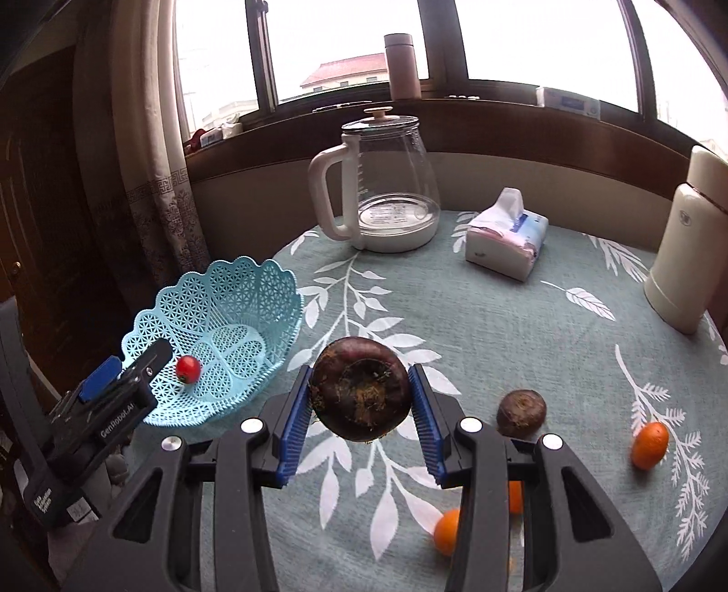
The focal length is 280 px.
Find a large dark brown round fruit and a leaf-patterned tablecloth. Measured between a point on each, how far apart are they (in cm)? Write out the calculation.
Large dark brown round fruit: at (362, 394), depth ≈ 10.0 cm
Leaf-patterned tablecloth: at (478, 319), depth ≈ 27.0 cm
Gap in the image plane ≈ 12.1 cm
Depth gap = 27.0 − 10.0 = 17.0 cm
Distance = √(gap in the image plane² + depth gap²) = √(12.1² + 17.0²) = 20.9 cm
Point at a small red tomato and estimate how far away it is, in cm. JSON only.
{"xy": [188, 369], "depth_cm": 23.2}
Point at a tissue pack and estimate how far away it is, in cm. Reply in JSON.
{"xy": [505, 246], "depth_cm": 30.7}
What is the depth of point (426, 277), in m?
0.338
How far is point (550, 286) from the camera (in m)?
0.295
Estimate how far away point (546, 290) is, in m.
0.291
